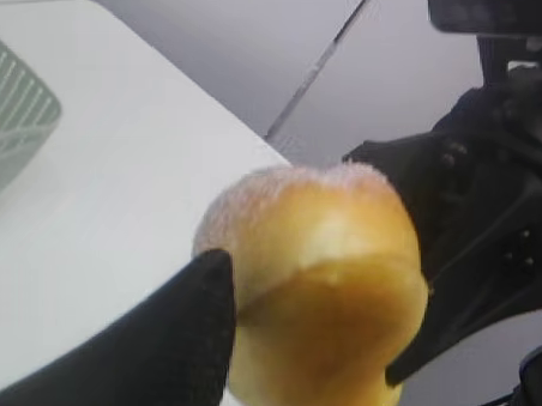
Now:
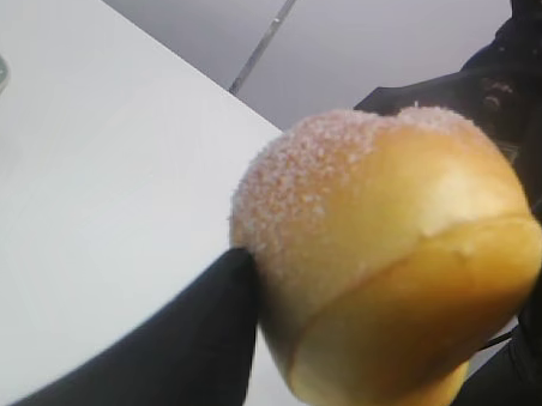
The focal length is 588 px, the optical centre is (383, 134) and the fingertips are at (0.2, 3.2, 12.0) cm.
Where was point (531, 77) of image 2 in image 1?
[483, 140]
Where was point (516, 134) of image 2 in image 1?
[463, 190]
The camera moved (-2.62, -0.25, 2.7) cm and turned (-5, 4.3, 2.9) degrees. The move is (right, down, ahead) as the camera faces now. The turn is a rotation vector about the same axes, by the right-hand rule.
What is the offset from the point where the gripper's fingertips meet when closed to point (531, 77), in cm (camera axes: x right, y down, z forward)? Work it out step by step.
In image 1: (483, 140)
Lens distortion: small
Corrected for the turn = (483, 140) rotated by (5, -4.3, -2.9) degrees = (437, 85)
Disparity in x = 437 - 531 = -94 px
Pixels from centre = 437 - 383 = 54 px
Depth = (focal length × move right - pixels from centre × move ahead) / disparity = (588 × (-2.62) - 54 × 2.7) / (-94) = (-1540.56 - 145.8) / (-94) = -1686.36 / (-94) = 17.9 cm
Right of the camera = (x - centre x) × depth / focal length = (531 - 383) × 17.9 / 588 = 4.5 cm
Down from the camera = (y - centre y) × depth / focal length = (77 - 134) × 17.9 / 588 = -1.7 cm
From the fingertips = (right, down, depth) - fingertips = (4.5, -1.7, 17.9) - (0.2, 3.2, 12.0) = (4.3, -4.9, 5.9) cm
Between the fingers? no
